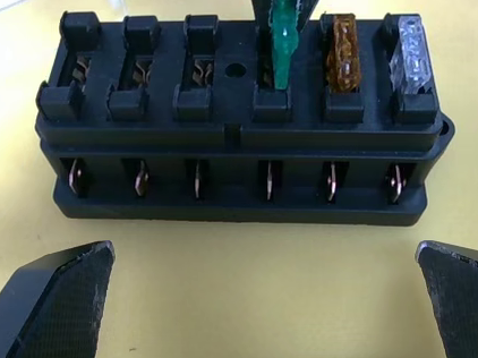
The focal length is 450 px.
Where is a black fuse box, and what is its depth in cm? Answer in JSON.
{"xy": [163, 120], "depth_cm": 9.9}
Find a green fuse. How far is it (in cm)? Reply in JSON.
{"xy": [284, 34], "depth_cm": 9.0}
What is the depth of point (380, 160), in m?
0.10
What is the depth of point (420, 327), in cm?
10.2
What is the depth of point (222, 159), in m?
0.10
